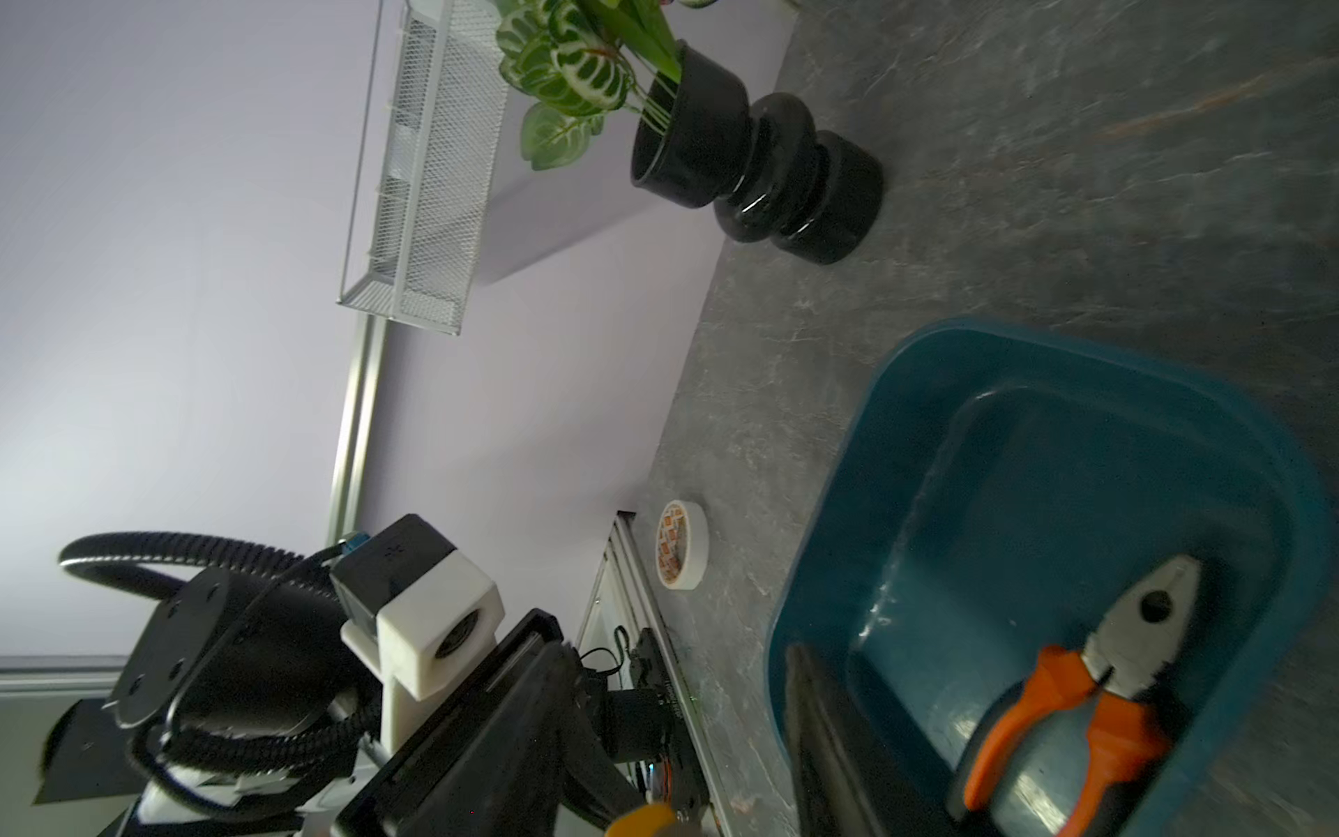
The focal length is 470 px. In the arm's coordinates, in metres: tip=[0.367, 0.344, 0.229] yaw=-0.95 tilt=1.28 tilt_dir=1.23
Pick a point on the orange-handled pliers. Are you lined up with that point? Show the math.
Orange-handled pliers: pixel (1132, 646)
Spot straight below the gripper: (1148, 663)
Gap right in the image ≈ -0.003 m
Gap up in the image ≈ 0.006 m
Image right, in the arm's axes = (cos(yaw), sin(yaw)) = (cos(-0.95), sin(-0.95)) = (0.582, -0.813)
Image up, in the arm's axes = (-sin(yaw), cos(yaw)) = (0.813, 0.582)
Move = gap right * image right + gap up * image up = -0.003 * (0.582, -0.813) + 0.006 * (0.813, 0.582) = (0.003, 0.006) m
Goal = tip + move = (0.367, 0.344) + (0.003, 0.006) = (0.370, 0.350) m
Distance to move = sqrt(0.003^2 + 0.006^2) = 0.007 m
Lined up (within 0.02 m)? 0.007 < 0.02, so yes
